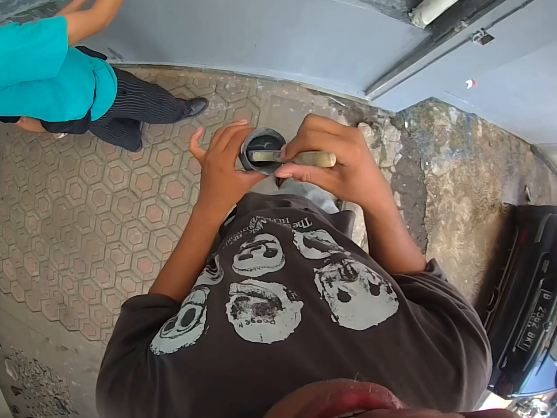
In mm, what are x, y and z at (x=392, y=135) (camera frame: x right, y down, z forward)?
(746, -449, 1601)

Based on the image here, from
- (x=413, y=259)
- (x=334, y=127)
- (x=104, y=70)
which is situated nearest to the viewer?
(x=334, y=127)

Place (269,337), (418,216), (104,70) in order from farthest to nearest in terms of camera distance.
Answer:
(418,216) → (104,70) → (269,337)

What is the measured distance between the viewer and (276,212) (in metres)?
0.51

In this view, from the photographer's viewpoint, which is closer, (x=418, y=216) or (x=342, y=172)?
(x=342, y=172)

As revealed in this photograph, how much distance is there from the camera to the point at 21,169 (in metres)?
1.22

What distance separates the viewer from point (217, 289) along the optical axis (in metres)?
0.31

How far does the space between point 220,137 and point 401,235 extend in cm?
30.6

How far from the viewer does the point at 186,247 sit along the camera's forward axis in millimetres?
424

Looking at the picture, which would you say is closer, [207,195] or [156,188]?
[207,195]

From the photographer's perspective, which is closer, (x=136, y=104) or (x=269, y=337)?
(x=269, y=337)

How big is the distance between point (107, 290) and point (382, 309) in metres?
1.73

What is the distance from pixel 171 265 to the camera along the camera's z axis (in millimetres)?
433

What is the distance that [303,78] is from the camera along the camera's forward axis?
141.9cm

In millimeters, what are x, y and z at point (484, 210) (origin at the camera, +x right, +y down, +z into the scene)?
(1729, 57, 1784)

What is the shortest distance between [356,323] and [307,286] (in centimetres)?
7.9

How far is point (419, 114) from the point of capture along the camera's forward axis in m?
1.59

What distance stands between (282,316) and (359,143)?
0.633 feet

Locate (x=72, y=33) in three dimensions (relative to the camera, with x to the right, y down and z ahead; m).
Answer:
(-0.418, -0.361, 0.350)

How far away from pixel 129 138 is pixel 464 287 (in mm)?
2680

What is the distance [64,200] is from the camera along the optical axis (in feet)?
4.35

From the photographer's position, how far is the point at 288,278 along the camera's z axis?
12.90 inches

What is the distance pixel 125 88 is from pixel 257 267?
742mm
